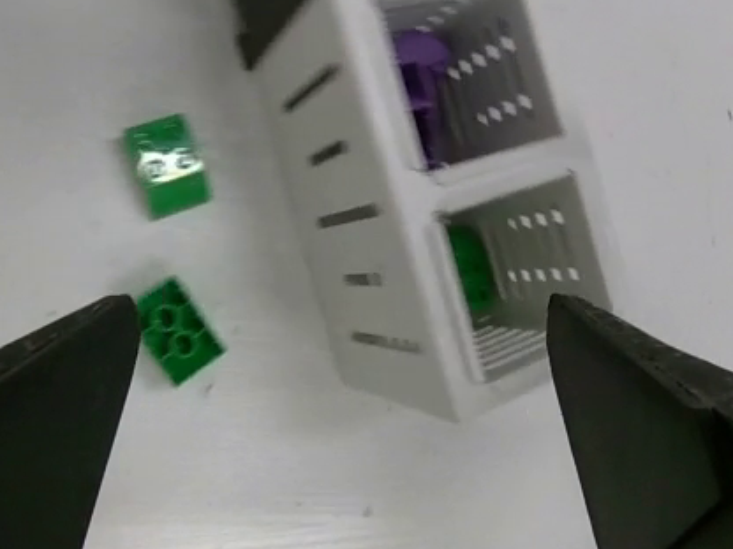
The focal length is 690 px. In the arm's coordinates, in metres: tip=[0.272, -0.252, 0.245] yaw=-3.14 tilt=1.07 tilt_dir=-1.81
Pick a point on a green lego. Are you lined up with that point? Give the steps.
Green lego: pixel (166, 159)
Spot straight below the gripper: (178, 317)
Error right in the picture ≈ -0.009 m
Error up in the picture ≈ 0.080 m
Picture right, in the arm's axes = (cos(yaw), sin(yaw)) = (cos(-3.14), sin(-3.14)) = (-1.000, -0.002)
Picture up, in the arm's axes = (-sin(yaw), cos(yaw)) = (0.002, -1.000)
Move = error right × picture right + error up × picture up = -0.009 × (-1.000, -0.002) + 0.080 × (0.002, -1.000) = (0.009, -0.080) m
New position = tip + move = (0.272, -0.252) + (0.009, -0.080) = (0.281, -0.332) m
Length of the move = √(0.009² + (-0.080)²) = 0.081 m
Lined up (within 0.02 m)? 0.081 ≥ 0.02, so no
